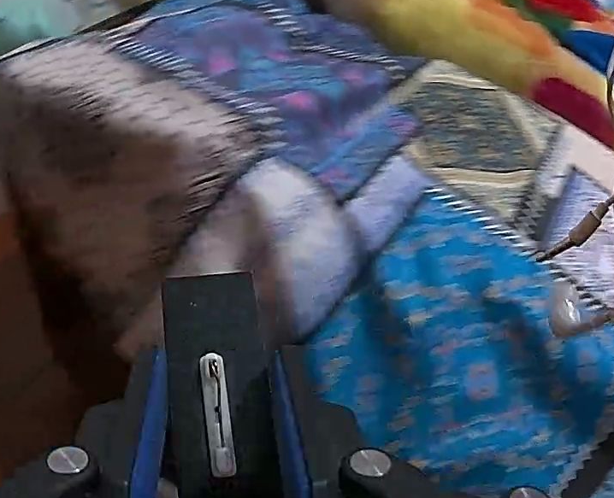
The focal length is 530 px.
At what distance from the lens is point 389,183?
435 mm

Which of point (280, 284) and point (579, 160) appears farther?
point (579, 160)

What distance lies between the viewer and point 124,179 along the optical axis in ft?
1.264

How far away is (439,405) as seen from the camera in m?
0.369

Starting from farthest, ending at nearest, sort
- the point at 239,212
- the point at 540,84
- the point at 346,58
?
the point at 540,84
the point at 346,58
the point at 239,212

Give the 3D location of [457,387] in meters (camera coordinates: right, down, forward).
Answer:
(0.114, 0.102, 0.372)

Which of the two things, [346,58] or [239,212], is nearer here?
[239,212]

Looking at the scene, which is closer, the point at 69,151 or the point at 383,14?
the point at 69,151

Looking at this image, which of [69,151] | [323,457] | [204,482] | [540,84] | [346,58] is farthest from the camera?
[540,84]

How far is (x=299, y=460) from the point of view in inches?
3.38

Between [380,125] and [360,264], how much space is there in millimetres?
170

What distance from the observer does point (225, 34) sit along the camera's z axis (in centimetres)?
47.0

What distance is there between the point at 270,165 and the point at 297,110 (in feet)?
0.214

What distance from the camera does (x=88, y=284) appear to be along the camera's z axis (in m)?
0.452

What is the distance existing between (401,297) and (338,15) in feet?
1.666

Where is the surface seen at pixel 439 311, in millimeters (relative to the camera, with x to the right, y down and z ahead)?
(98, 45, 375)

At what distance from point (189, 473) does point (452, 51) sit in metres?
0.658

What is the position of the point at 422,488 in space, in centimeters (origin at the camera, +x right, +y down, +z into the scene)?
(2.0, 3.8, 7.7)

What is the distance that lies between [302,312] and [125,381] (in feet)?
1.620

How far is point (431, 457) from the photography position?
1.209 ft

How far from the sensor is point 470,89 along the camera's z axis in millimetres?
589

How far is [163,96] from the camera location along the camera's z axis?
1.282ft

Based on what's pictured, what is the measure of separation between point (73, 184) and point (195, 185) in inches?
5.29
